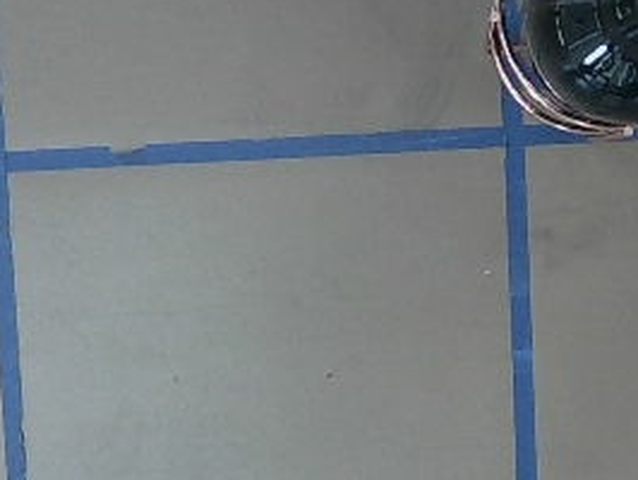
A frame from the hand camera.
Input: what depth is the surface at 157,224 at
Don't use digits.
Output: Fifty-four centimetres
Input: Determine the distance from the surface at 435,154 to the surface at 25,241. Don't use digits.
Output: Twenty centimetres
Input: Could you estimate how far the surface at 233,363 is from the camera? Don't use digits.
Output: Fifty-four centimetres
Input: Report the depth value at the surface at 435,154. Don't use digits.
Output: Fifty-two centimetres
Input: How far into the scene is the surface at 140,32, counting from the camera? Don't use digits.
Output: Fifty-four centimetres
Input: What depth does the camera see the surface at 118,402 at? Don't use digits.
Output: Fifty-five centimetres
